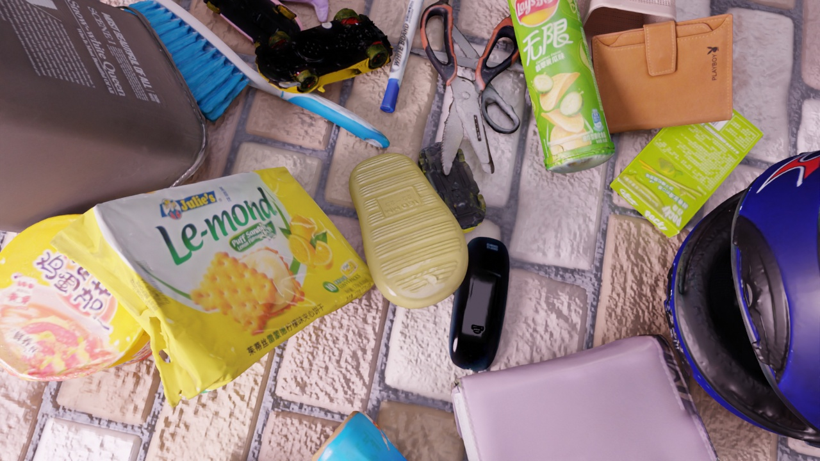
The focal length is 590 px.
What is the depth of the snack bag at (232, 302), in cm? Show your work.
Edge pixels: (166, 400), (361, 259)
Actual span ≈ 20.4 cm
Span in pixels = √((361 - 166)² + (400 - 259)²) = 241 px
Depth = focal length · actual span / span in pixels = 590 · 20.4 / 241 = 49.9 cm
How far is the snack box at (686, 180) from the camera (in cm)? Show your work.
Edge pixels: (734, 110), (642, 215)
Actual span ≈ 15.0 cm
Span in pixels = √((734 - 642)² + (215 - 110)²) = 140 px
Depth = focal length · actual span / span in pixels = 590 · 15.0 / 140 = 63.2 cm
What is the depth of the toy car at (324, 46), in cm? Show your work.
Edge pixels: (261, 75), (383, 32)
Actual span ≈ 13.6 cm
Span in pixels = √((383 - 261)² + (75 - 32)²) = 129 px
Depth = focal length · actual span / span in pixels = 590 · 13.6 / 129 = 62.2 cm
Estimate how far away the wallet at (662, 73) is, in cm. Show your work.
Edge pixels: (594, 73), (732, 73)
Actual span ≈ 14.1 cm
Span in pixels = 732 - 594 = 138 px
Depth = focal length · actual span / span in pixels = 590 · 14.1 / 138 = 60.3 cm
